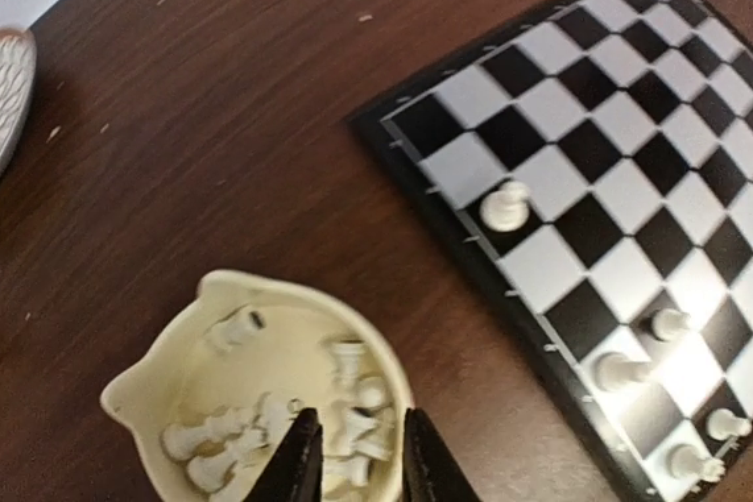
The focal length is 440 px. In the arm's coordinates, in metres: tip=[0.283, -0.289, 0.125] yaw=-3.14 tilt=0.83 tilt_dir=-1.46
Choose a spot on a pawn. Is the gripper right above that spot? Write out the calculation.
Pawn: pixel (503, 211)
Where the gripper would land: (388, 403)
Gap right in the image ≈ 0.054 m
Gap up in the image ≈ 0.085 m
Image right, in the arm's axes = (cos(yaw), sin(yaw)) = (cos(-3.14), sin(-3.14)) = (-1.000, -0.002)
Image up, in the arm's axes = (-sin(yaw), cos(yaw)) = (0.002, -1.000)
Move = gap right · image right + gap up · image up = 0.054 · (-1.000, -0.002) + 0.085 · (0.002, -1.000) = (-0.054, -0.085) m
Goal = tip + move = (0.283, -0.289) + (-0.054, -0.085) = (0.229, -0.374) m
Length of the move = √((-0.054)² + (-0.085)²) = 0.101 m
Lined up (within 0.02 m)? 0.101 ≥ 0.02, so no
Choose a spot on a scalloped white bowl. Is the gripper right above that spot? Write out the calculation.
Scalloped white bowl: pixel (183, 380)
Where the gripper would land: (388, 403)
Gap right in the image ≈ -0.104 m
Gap up in the image ≈ 0.005 m
Image right, in the arm's axes = (cos(yaw), sin(yaw)) = (cos(-3.14), sin(-3.14)) = (-1.000, -0.002)
Image up, in the arm's axes = (-sin(yaw), cos(yaw)) = (0.002, -1.000)
Move = gap right · image right + gap up · image up = -0.104 · (-1.000, -0.002) + 0.005 · (0.002, -1.000) = (0.104, -0.005) m
Goal = tip + move = (0.283, -0.289) + (0.104, -0.005) = (0.387, -0.294) m
Length of the move = √(0.104² + (-0.005)²) = 0.104 m
Lined up (within 0.02 m)? 0.104 ≥ 0.02, so no
